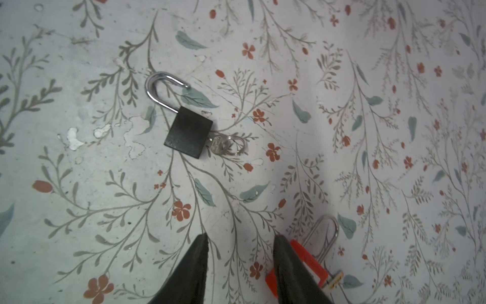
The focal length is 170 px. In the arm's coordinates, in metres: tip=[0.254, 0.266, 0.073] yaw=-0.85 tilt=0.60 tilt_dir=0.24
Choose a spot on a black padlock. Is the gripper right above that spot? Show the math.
Black padlock: at (189, 132)
Going straight down, the gripper lands at: (219, 212)
Error right in the image ≈ -0.027 m
Error up in the image ≈ 0.063 m
Image right, in the arm's axes = (cos(yaw), sin(yaw)) = (cos(-0.85), sin(-0.85)) = (0.660, -0.751)
Image up, in the arm's axes = (-sin(yaw), cos(yaw)) = (0.751, 0.660)
Move = error right * image right + error up * image up = -0.027 * (0.660, -0.751) + 0.063 * (0.751, 0.660) = (0.029, 0.062) m
Target = tip + move = (0.254, 0.266) + (0.029, 0.062) = (0.283, 0.328) m
Length of the move = sqrt(0.029^2 + 0.062^2) = 0.068 m
Lined up (within 0.02 m)? 0.068 >= 0.02, so no
